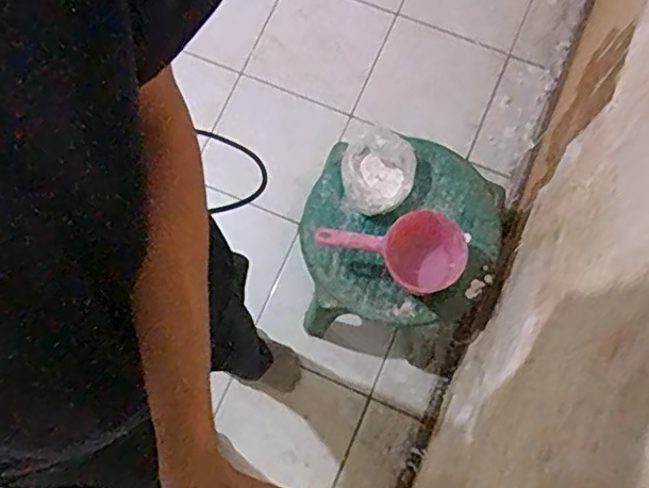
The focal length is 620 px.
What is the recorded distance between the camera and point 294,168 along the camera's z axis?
1550 mm

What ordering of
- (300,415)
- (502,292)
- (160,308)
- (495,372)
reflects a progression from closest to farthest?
1. (160,308)
2. (495,372)
3. (502,292)
4. (300,415)

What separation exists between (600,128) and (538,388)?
441mm

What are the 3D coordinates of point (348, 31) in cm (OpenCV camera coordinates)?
(6.1, -54.5, 157.9)

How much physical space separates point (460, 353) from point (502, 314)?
0.216m

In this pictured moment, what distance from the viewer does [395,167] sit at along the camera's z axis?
1.174 m

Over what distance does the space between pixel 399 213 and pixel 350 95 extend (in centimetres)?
51.2

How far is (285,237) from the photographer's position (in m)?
1.437

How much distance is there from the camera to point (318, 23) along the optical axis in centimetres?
159.6

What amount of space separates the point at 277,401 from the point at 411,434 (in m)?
0.304

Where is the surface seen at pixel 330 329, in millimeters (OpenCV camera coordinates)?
(13, 193, 1388)

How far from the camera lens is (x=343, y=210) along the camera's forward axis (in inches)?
46.32

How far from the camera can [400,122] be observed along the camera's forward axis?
1710mm

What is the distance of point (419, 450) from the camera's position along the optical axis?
4.336ft

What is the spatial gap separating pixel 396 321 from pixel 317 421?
359mm

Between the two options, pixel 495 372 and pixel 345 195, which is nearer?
pixel 495 372

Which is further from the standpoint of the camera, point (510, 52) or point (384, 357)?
point (510, 52)

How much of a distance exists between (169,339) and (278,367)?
0.988 meters

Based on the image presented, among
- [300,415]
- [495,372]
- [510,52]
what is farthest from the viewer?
[510,52]

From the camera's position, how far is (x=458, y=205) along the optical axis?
1192 mm

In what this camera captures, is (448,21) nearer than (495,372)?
No

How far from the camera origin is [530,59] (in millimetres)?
1510

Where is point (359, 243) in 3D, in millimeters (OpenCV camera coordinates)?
(60, -1, 1071)
